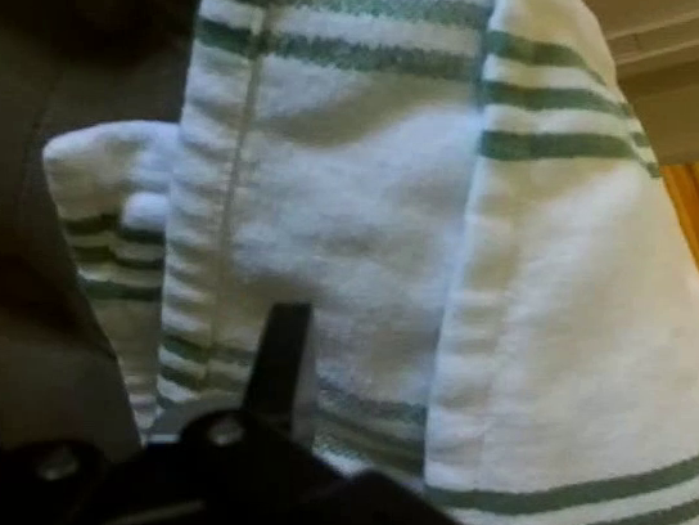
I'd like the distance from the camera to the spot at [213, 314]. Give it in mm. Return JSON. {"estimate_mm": 250}
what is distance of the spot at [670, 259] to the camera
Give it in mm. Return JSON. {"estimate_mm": 274}
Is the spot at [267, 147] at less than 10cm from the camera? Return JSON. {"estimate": false}
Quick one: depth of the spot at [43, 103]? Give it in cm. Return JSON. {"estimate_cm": 25.9}
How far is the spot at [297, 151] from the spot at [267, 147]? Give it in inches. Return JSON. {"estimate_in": 0.3}
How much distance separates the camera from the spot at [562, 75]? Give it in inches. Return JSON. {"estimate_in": 9.0}
